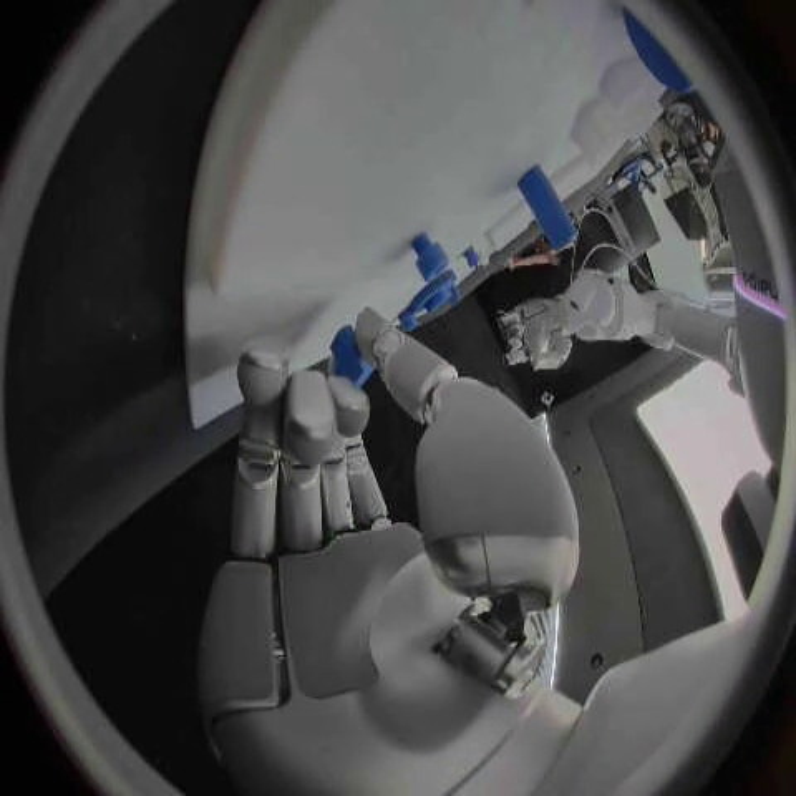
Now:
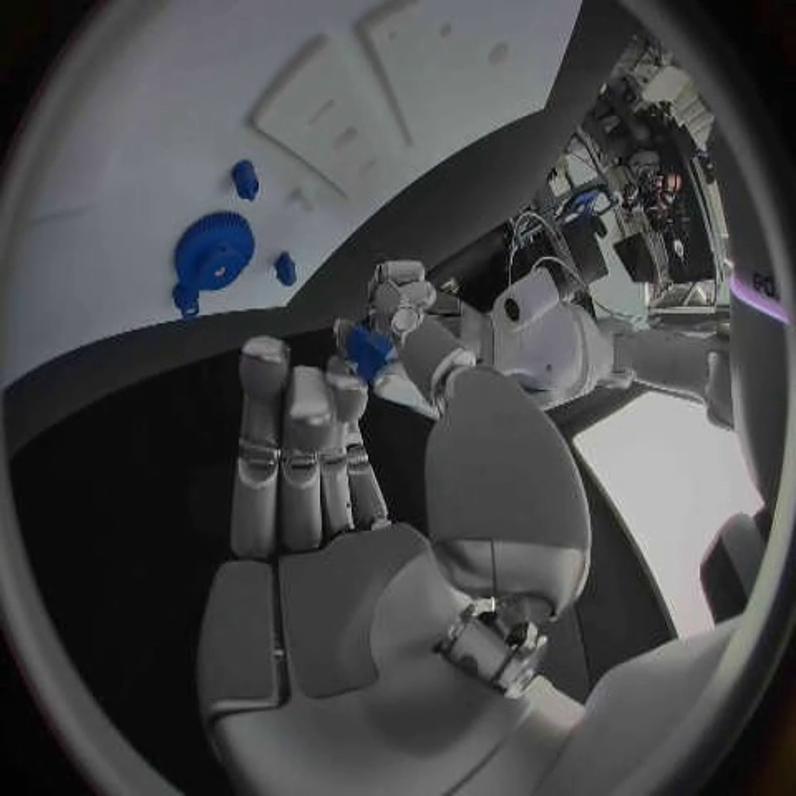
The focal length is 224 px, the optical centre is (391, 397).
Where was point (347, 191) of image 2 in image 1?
[496, 247]
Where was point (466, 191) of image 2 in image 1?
hidden
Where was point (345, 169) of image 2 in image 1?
[502, 240]
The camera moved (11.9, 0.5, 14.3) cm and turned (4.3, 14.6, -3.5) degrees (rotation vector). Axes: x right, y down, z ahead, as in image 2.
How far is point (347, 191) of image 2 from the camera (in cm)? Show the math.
Same point in image 1: (496, 247)
Lens distortion: too large to triangulate
Estimated depth ≈ 16.1 cm
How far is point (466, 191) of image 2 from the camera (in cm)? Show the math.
Same point in image 1: hidden, so can't triangulate
Estimated depth ≈ 27.0 cm
